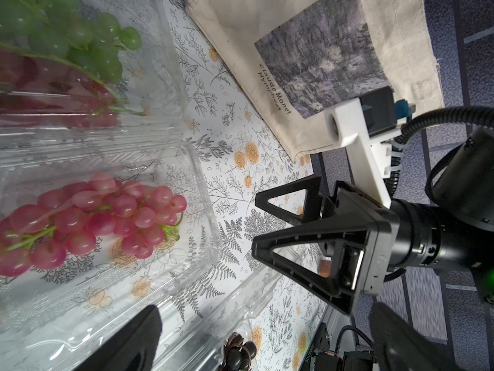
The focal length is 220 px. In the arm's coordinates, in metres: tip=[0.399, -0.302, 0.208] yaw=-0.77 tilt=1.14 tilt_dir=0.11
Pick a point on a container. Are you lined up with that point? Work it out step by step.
Container: at (32, 321)
Spot straight below the gripper: (262, 312)
Error right in the image ≈ -0.040 m
Error up in the image ≈ -0.019 m
Image right, in the arm's axes = (cos(yaw), sin(yaw)) = (cos(-0.77), sin(-0.77)) = (0.718, -0.696)
Image up, in the arm's axes = (-sin(yaw), cos(yaw)) = (0.696, 0.718)
Move = error right · image right + error up · image up = -0.040 · (0.718, -0.696) + (-0.019) · (0.696, 0.718) = (-0.042, 0.014) m
New position = tip + move = (0.399, -0.302) + (-0.042, 0.014) = (0.357, -0.288) m
Distance to move = √((-0.042)² + 0.014²) = 0.044 m
Lined up (within 0.02 m)? 0.044 ≥ 0.02, so no
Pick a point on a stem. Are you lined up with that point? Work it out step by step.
Stem: at (49, 229)
Spot straight below the gripper: (262, 312)
Error right in the image ≈ -0.050 m
Error up in the image ≈ 0.042 m
Image right, in the arm's axes = (cos(yaw), sin(yaw)) = (cos(-0.77), sin(-0.77)) = (0.718, -0.696)
Image up, in the arm's axes = (-sin(yaw), cos(yaw)) = (0.696, 0.718)
Move = error right · image right + error up · image up = -0.050 · (0.718, -0.696) + 0.042 · (0.696, 0.718) = (-0.007, 0.065) m
New position = tip + move = (0.399, -0.302) + (-0.007, 0.065) = (0.392, -0.237) m
Distance to move = √((-0.007)² + 0.065²) = 0.065 m
Lined up (within 0.02 m)? 0.065 ≥ 0.02, so no
